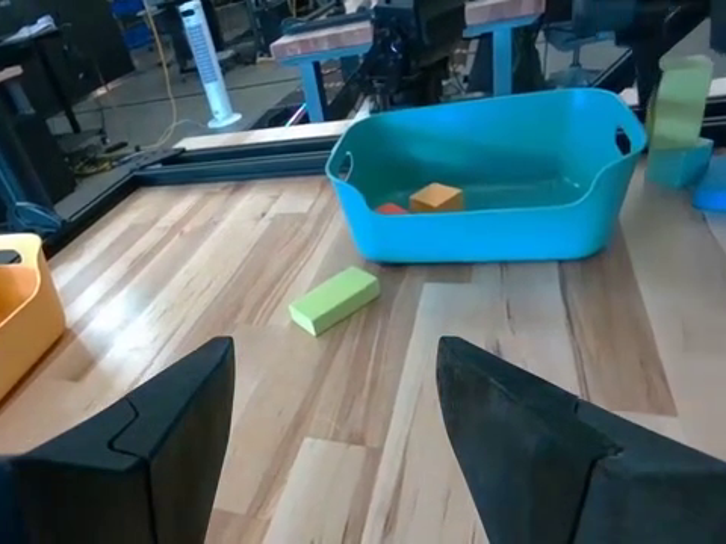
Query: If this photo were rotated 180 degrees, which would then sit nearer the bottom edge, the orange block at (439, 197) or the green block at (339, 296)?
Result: the orange block
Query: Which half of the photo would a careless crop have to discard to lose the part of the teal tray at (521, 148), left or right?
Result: right
